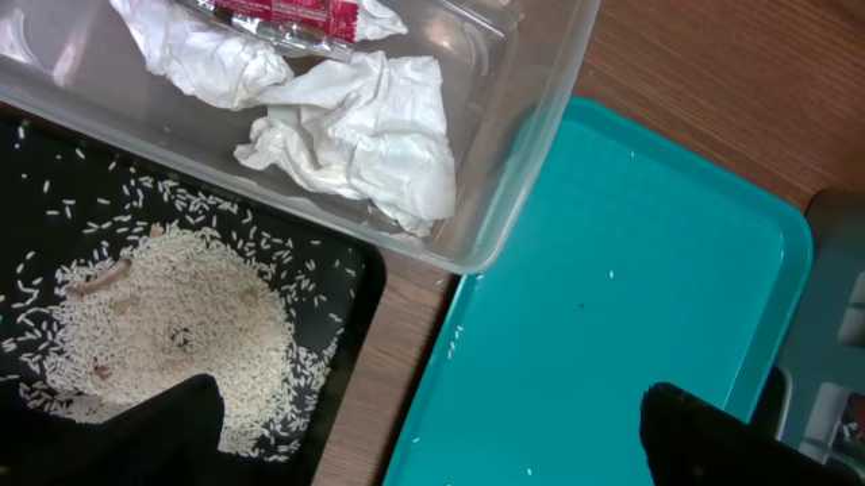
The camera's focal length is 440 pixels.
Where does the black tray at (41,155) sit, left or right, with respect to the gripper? I'd say left.
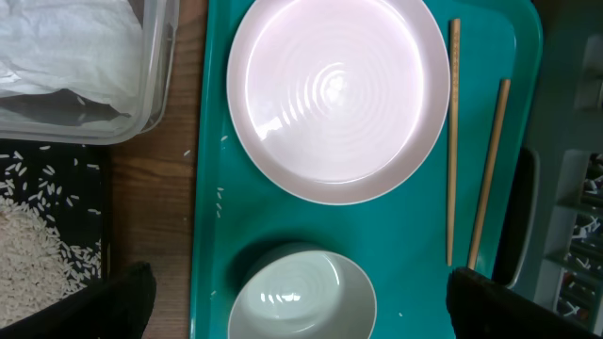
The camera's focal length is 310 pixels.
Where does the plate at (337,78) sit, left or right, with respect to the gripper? I'd say right.
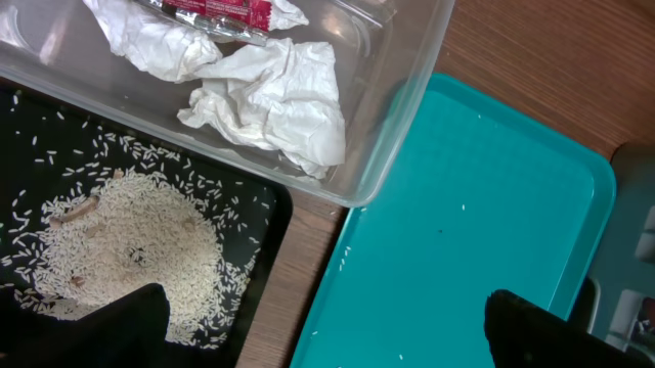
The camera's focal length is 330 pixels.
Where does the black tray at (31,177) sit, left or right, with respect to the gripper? I'd say left.
